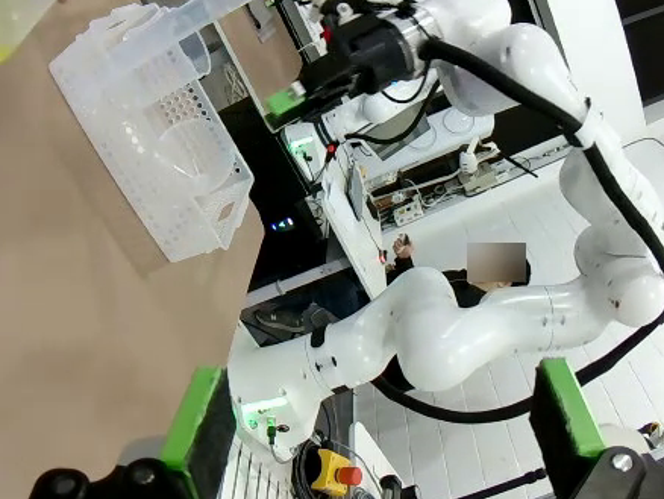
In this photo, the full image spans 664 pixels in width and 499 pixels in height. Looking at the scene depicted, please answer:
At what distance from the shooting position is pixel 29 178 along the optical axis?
0.43 metres

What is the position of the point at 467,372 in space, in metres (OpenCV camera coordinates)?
(0.199, 0.184, 0.785)

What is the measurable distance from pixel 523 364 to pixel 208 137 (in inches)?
113.16

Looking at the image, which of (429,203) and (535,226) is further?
(429,203)

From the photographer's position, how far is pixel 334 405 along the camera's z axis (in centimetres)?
121.4

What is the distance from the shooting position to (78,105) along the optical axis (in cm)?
52.5

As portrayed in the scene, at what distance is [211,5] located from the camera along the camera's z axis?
0.51 meters

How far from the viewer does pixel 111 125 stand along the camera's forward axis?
535 mm

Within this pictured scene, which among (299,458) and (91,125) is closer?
(91,125)

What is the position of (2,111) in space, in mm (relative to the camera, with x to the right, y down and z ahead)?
(-298, -118, 419)

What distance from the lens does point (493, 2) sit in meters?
0.64

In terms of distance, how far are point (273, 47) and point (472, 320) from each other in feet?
5.81

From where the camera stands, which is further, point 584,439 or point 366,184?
point 366,184

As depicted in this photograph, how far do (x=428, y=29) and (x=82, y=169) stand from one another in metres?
0.42

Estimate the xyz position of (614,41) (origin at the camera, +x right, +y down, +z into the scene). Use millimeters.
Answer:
(2505, -1854, 4192)

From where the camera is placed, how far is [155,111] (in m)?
0.72

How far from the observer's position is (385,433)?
323.1cm

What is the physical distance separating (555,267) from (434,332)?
11.198 ft

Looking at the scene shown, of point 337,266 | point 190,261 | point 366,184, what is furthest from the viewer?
point 366,184

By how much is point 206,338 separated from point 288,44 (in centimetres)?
214.6

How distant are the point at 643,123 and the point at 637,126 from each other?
0.08 m

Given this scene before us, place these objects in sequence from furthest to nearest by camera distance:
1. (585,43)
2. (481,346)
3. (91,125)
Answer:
(585,43) > (481,346) > (91,125)

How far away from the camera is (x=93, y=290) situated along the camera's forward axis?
1.547 feet
